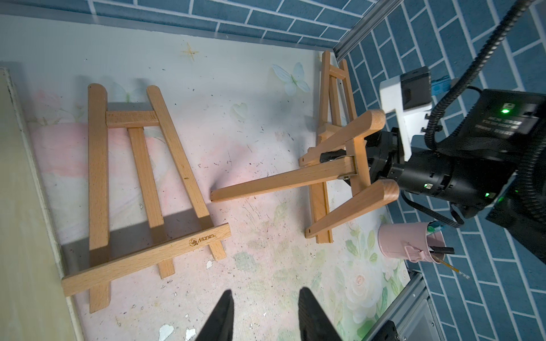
What's the sideways correction so the jaws line up with the propped easel at pixel (93, 278)? Report lengths in centimeters. No need to be exact. Count right as positive. -> -20
Camera distance of the propped easel at pixel (93, 278)? Report lengths in centimeters. No need to be exact. -> 22
